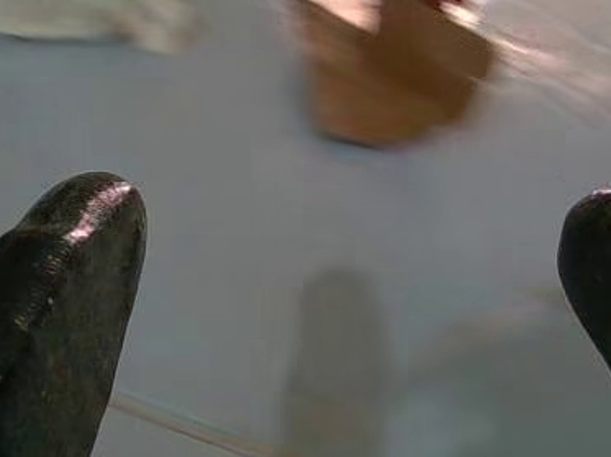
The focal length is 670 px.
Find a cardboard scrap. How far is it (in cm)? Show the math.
Pixel: (395, 82)
Edges: (310, 82), (477, 33)
Size in pixels = √((477 - 310)² + (82 - 33)²) = 174 px
Physical size ≈ 7.9 cm
Depth = focal length · physical size / size in pixels = 670 · 7.9 / 174 = 30.4 cm
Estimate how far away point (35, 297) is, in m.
0.067
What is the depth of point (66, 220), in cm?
8.0
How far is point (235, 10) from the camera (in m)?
0.380
